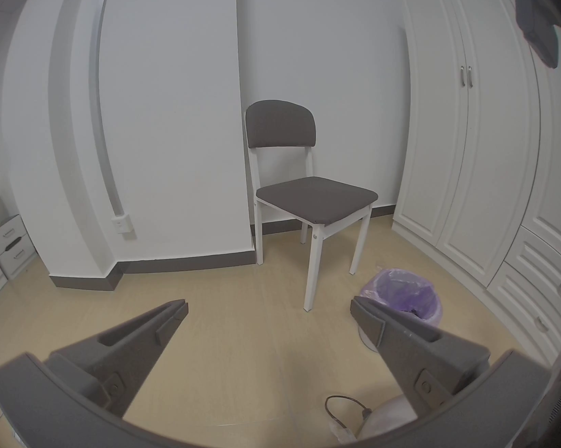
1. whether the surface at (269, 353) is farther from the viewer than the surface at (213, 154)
No
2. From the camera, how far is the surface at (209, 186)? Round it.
71 cm
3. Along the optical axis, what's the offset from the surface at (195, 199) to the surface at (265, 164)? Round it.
28 cm
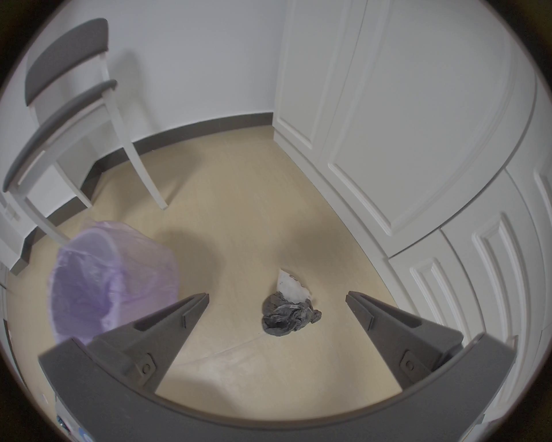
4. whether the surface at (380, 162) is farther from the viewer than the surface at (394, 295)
No
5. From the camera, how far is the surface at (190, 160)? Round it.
63 cm
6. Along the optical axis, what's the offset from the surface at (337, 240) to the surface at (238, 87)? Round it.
15 cm
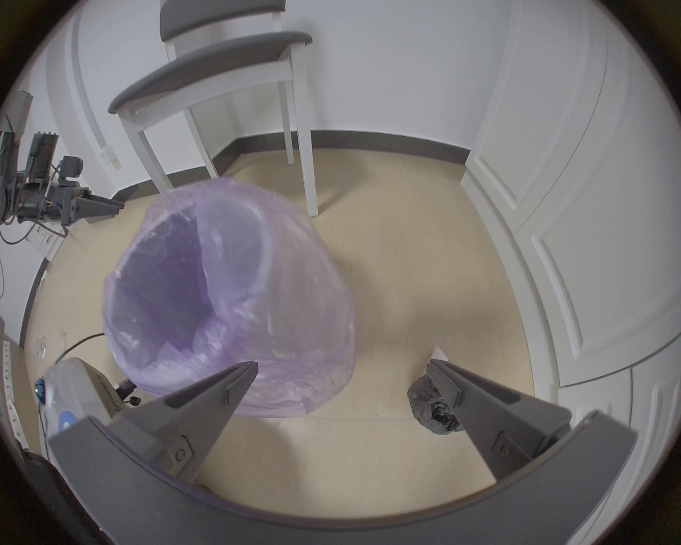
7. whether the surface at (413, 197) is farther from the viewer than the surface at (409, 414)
Yes
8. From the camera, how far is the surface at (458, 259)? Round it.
45 cm
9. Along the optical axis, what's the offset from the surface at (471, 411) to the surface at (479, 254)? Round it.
41 cm
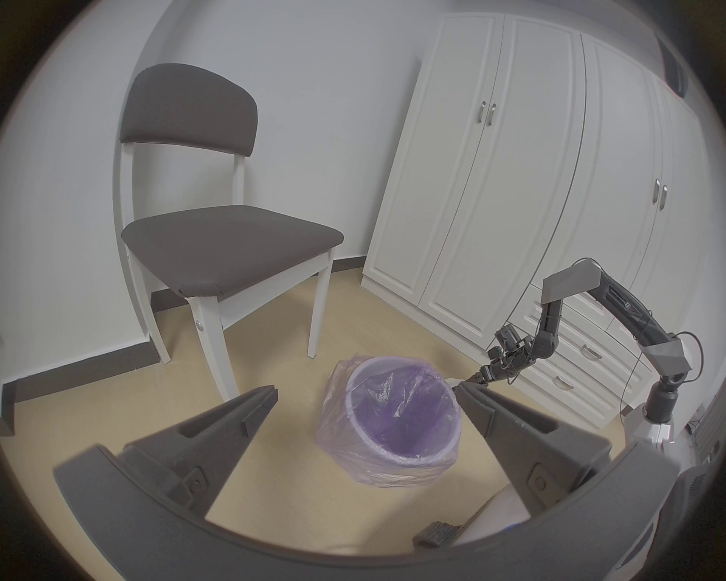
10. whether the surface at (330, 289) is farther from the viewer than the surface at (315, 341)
Yes
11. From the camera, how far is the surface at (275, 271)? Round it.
25 cm
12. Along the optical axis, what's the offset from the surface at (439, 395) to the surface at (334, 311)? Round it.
56 cm
